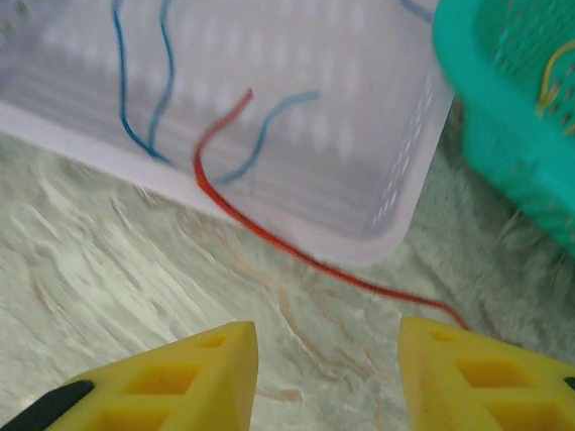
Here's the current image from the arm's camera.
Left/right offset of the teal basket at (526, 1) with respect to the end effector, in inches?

3.2 inches to the right

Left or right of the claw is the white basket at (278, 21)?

left

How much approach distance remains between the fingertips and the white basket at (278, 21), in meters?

0.203 meters

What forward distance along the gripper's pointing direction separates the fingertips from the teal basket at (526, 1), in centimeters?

10.9 centimeters

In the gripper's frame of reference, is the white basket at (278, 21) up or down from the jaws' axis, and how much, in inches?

2.4 inches up

